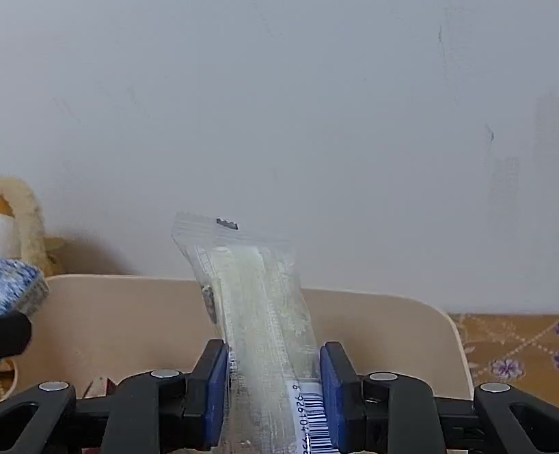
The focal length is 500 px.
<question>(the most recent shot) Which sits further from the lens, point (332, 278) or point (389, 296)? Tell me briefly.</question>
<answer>It would be point (332, 278).</answer>
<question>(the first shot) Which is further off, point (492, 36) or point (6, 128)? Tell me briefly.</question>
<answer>My answer is point (6, 128).</answer>
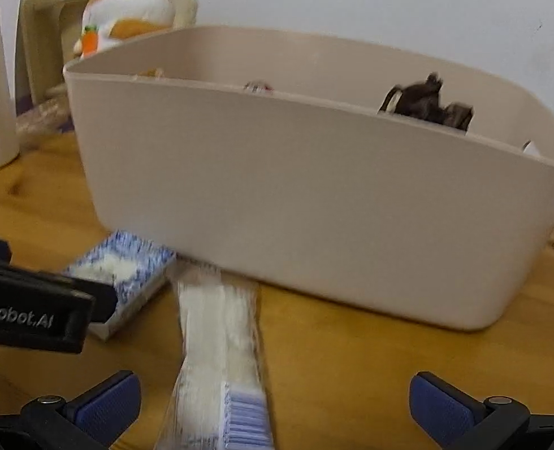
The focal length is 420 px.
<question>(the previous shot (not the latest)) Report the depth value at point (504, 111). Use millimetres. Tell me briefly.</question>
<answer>Its depth is about 408 millimeters.</answer>
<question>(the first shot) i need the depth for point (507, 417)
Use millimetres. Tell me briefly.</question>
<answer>Looks like 77 millimeters.</answer>
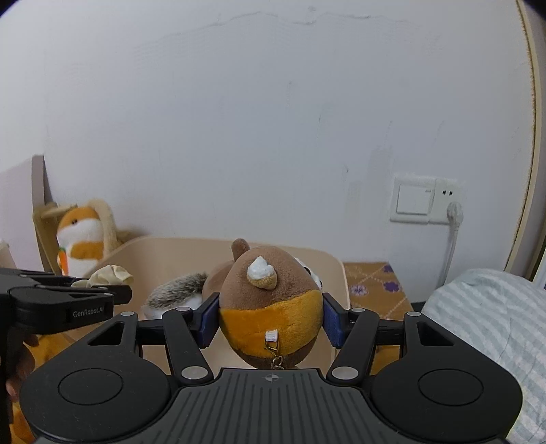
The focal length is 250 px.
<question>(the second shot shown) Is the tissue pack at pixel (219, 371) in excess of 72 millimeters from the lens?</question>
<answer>yes</answer>
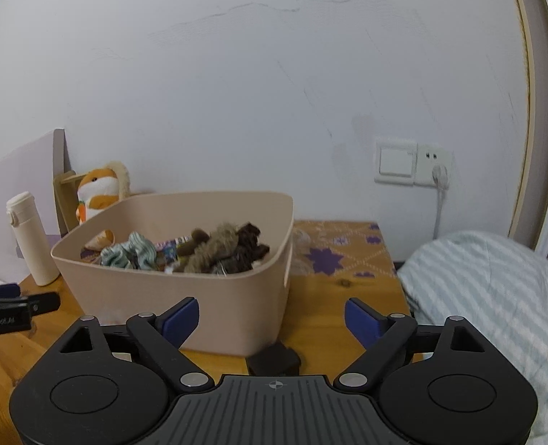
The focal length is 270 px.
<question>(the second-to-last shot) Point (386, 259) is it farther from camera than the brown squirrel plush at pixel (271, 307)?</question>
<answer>yes</answer>
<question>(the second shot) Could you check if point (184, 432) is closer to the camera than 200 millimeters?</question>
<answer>yes</answer>
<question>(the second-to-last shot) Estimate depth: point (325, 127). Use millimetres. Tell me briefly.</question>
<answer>Close to 381 millimeters.</answer>
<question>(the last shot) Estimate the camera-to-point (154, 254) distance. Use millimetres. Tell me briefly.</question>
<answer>About 327 millimeters from the camera.</answer>
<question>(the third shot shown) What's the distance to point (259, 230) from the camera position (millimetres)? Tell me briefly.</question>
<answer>Roughly 472 millimeters.</answer>
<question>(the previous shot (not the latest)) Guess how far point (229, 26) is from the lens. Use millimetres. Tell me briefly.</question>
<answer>It's roughly 308 millimeters from the lens.</answer>
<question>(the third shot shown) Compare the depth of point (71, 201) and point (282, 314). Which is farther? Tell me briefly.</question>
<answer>I think point (71, 201).</answer>
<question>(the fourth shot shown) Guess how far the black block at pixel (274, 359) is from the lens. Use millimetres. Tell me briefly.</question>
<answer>The camera is 221 millimeters from the black block at pixel (274, 359).</answer>
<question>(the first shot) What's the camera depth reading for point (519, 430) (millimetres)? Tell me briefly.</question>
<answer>Close to 72 millimeters.</answer>
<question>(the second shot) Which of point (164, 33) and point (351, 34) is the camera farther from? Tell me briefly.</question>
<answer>The more distant is point (351, 34).</answer>
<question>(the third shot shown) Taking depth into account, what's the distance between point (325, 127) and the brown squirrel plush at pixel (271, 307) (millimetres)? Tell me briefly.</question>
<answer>About 358 millimeters.</answer>
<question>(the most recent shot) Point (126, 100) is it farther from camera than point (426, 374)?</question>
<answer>yes</answer>
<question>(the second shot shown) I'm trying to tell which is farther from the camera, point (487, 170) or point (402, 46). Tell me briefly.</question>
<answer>Point (402, 46) is farther.</answer>
